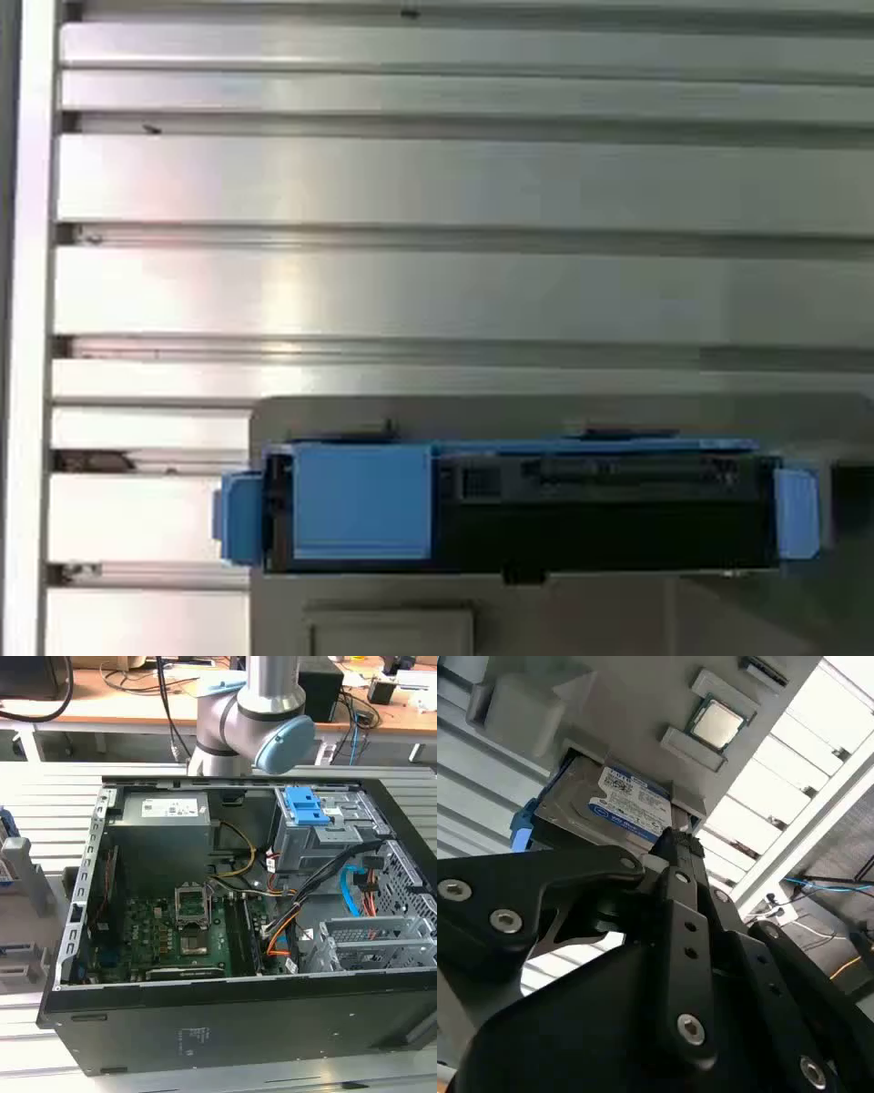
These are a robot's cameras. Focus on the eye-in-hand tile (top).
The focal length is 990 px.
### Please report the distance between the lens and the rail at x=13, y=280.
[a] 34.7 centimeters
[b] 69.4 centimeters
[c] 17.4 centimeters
[a] 34.7 centimeters

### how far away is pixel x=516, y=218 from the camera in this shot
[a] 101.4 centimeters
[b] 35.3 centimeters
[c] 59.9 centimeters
[b] 35.3 centimeters

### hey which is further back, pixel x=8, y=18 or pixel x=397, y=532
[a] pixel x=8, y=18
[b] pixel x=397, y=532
[a] pixel x=8, y=18

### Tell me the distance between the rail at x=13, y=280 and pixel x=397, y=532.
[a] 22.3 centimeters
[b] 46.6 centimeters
[a] 22.3 centimeters

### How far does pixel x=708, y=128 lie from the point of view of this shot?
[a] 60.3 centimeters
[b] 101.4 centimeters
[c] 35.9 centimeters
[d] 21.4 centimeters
[c] 35.9 centimeters

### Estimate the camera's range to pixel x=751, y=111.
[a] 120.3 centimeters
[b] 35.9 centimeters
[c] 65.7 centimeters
[b] 35.9 centimeters

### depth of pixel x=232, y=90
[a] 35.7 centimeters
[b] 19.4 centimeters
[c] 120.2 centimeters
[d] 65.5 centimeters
[a] 35.7 centimeters

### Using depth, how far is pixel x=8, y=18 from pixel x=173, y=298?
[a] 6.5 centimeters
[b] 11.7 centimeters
[b] 11.7 centimeters

